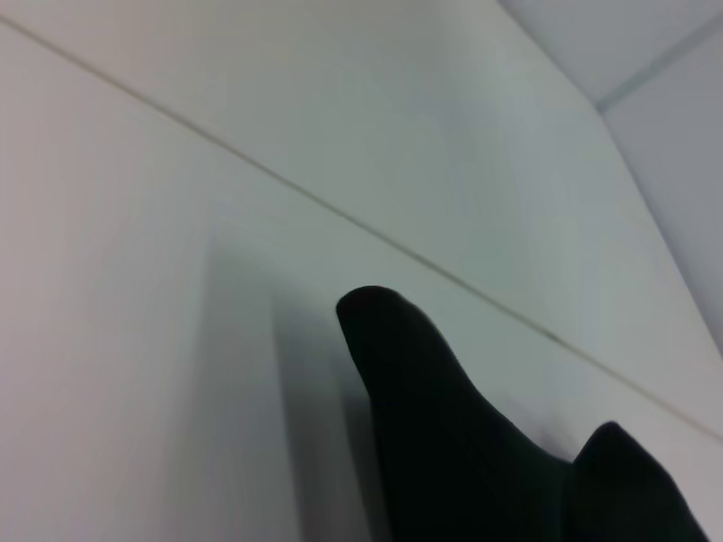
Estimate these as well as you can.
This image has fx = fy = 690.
> How far off is the point at (282, 128) from whoever took this picture (cm)? Format: JSON
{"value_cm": 33.1}
> in the picture how much farther away the point at (522, 111) is than the point at (470, 235)
Use cm. Format: JSON
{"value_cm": 25.9}
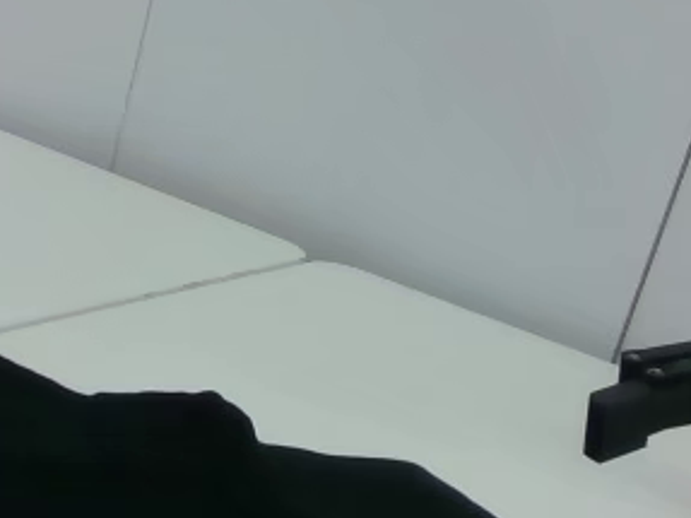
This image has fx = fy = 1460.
> How far off is the point at (198, 193) from whoever took this picture (cm)? Format: JSON
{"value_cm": 99.7}
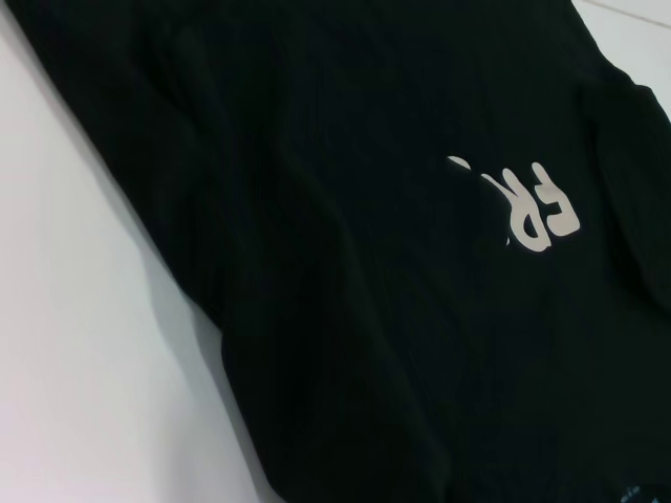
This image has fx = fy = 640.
> How far off is the shirt seen at (366, 314) from whoever took this picture (cm)? Format: JSON
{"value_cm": 20.6}
